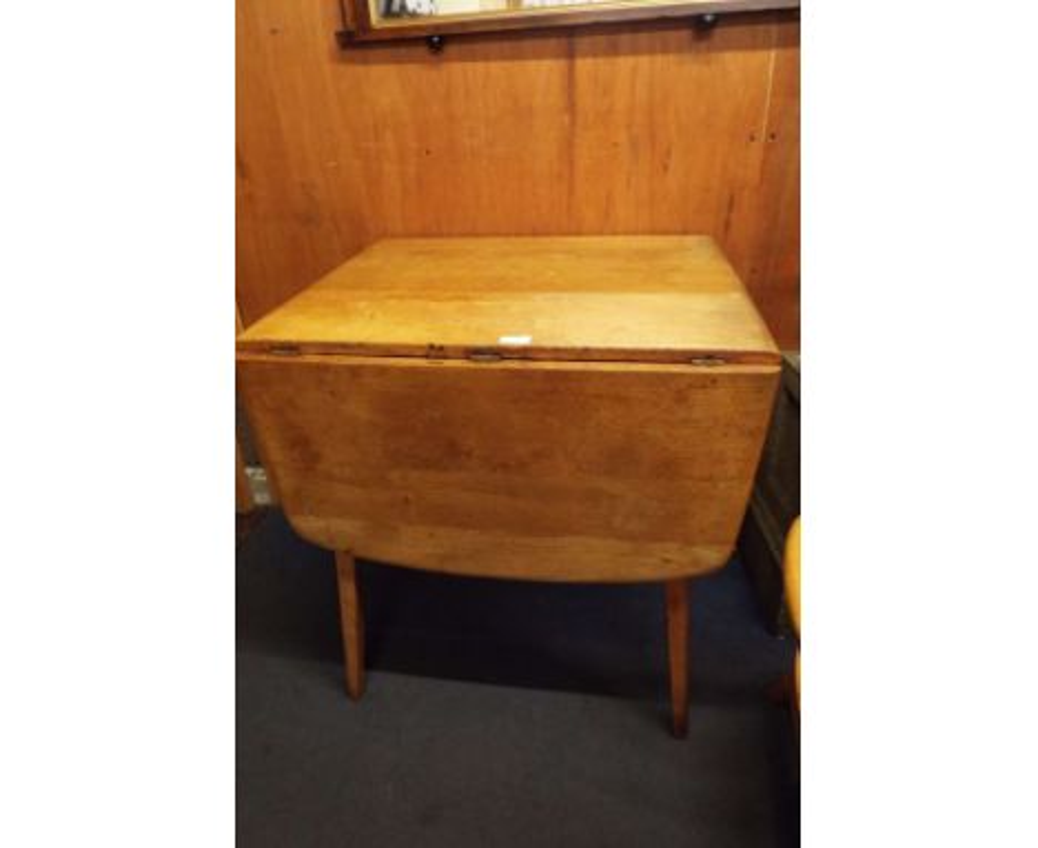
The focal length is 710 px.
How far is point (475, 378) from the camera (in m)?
0.944
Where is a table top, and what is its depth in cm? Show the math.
Pixel: (526, 303)
Opposite edges: (238, 338), (752, 303)
Size in the image = sqrt((752 - 238)^2 + (338 - 303)^2) = 515 px
Real size ≈ 76.5 cm
Depth = focal length * real size / size in the image = 710 * 76.5 / 515 = 105.5 cm
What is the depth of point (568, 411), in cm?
94.3
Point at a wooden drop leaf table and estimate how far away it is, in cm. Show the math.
Pixel: (517, 414)
Opposite edges: (247, 409), (766, 418)
Size in the image = sqrt((766 - 247)^2 + (418 - 409)^2) = 519 px
Real size ≈ 73.5 cm
Depth = focal length * real size / size in the image = 710 * 73.5 / 519 = 100.5 cm
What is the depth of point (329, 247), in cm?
148.6
